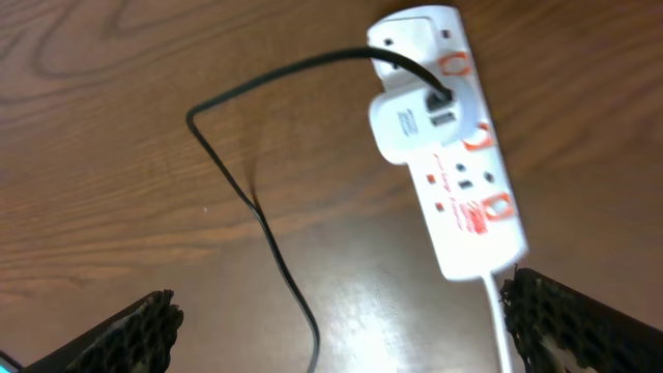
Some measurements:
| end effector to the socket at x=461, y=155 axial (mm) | 159 |
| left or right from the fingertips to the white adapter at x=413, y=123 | right |
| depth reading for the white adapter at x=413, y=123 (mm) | 220 |
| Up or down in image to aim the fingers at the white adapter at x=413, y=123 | up |
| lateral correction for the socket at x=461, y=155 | right |
